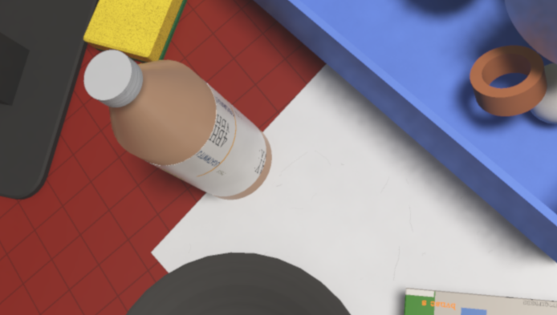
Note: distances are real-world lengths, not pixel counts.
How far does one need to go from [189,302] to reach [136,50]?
220 millimetres

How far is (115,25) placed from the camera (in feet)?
2.018

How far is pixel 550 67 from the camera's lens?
474mm

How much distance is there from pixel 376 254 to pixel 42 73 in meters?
0.350

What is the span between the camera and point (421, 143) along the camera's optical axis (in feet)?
1.691

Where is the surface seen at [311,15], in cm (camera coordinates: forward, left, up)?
(44.9, -2.2, 9.2)

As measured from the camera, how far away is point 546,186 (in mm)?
490

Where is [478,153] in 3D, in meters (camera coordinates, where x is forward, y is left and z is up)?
(0.394, -0.114, 0.002)

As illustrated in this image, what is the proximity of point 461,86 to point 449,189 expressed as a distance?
3.16 inches

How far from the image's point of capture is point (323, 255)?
0.530m

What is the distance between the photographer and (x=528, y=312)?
17.29 inches

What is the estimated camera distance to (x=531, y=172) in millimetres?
496

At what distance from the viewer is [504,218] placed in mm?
497

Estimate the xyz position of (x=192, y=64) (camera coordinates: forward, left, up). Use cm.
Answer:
(61.0, 7.5, 8.1)

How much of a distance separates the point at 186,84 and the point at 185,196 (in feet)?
0.553

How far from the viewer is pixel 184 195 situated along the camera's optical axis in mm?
581
